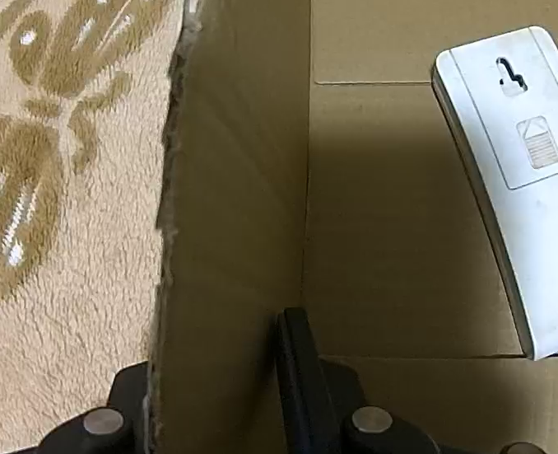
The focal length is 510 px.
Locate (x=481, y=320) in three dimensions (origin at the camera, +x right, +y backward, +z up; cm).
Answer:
(6.6, -15.5, -3.1)

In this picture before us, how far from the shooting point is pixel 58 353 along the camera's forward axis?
0.188 m

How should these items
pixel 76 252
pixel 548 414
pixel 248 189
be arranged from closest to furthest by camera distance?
pixel 248 189, pixel 548 414, pixel 76 252

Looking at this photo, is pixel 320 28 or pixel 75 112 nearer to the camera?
pixel 320 28

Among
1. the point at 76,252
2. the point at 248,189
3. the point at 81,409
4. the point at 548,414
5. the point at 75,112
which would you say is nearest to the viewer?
the point at 248,189

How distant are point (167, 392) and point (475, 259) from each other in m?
0.124

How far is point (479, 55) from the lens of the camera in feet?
0.524

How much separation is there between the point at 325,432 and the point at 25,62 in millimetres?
256

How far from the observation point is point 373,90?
0.182 meters

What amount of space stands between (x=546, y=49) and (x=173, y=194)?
151mm

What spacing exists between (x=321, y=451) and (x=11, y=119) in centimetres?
23.6

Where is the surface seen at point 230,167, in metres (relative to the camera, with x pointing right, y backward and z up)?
(-0.009, -0.093, 0.011)

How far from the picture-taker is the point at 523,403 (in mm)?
145

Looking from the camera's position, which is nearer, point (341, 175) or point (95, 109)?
point (341, 175)

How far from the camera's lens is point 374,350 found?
160 mm

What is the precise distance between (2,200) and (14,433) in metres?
0.111

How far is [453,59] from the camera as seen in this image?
162 mm

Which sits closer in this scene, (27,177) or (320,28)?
(320,28)

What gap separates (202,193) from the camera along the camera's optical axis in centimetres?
8.0

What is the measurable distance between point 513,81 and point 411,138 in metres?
0.042

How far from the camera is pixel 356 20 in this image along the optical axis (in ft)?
0.621

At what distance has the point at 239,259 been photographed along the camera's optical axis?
3.88 inches

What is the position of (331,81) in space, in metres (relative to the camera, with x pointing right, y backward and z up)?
(0.020, -0.185, 0.054)
